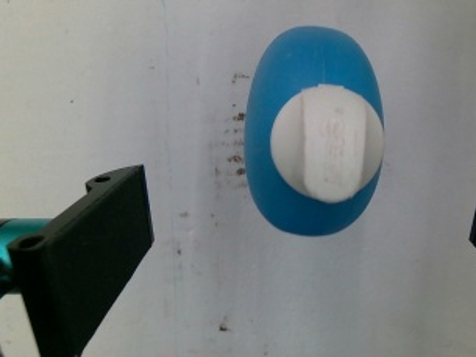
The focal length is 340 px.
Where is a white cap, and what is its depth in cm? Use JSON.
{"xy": [328, 133], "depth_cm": 8.8}
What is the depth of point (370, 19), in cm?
28.4
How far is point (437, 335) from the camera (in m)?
0.296
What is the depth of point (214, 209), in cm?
28.5
